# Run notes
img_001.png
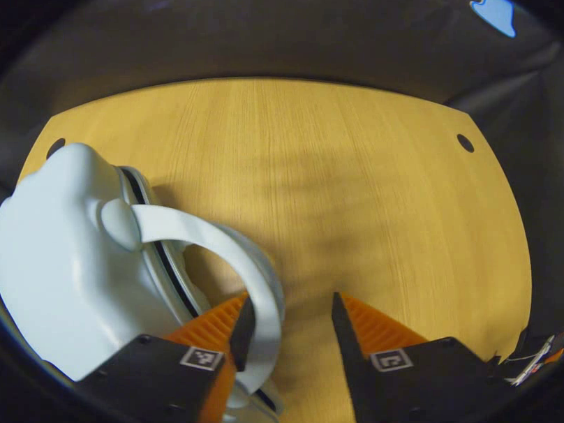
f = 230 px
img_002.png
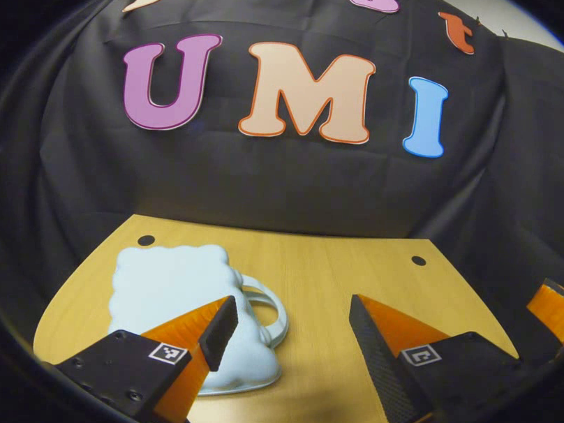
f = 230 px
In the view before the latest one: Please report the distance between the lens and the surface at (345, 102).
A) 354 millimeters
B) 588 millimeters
A) 354 millimeters
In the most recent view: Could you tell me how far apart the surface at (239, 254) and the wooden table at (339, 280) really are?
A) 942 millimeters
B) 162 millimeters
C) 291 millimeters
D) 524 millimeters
C) 291 millimeters
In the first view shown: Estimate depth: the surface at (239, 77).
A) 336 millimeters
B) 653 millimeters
A) 336 millimeters
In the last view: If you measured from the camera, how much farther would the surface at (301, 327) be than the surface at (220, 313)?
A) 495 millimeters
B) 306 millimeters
B) 306 millimeters
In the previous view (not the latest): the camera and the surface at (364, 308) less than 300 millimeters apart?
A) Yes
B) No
A) Yes
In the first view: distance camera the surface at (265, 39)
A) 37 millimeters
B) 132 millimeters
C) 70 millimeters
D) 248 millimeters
D) 248 millimeters
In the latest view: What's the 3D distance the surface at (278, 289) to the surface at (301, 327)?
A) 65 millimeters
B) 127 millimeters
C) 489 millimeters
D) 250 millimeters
B) 127 millimeters
